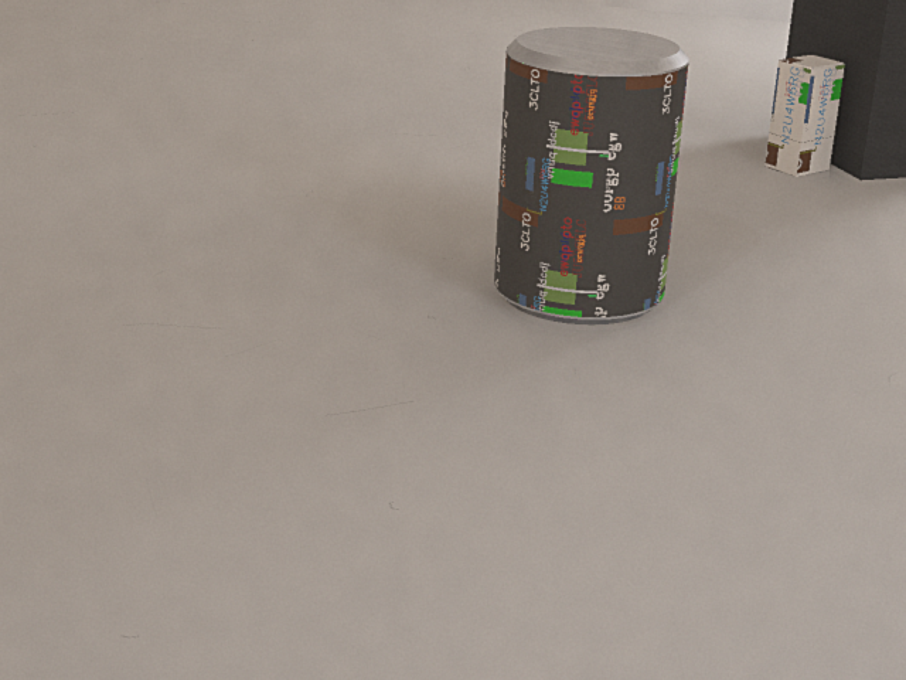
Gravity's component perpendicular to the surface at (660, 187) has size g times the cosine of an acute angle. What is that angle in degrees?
90
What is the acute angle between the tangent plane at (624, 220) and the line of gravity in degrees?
0
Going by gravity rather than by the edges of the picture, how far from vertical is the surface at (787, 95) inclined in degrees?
0
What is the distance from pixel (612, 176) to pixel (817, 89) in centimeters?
26.9
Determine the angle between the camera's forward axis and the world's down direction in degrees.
66
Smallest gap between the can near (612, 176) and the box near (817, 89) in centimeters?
19.7
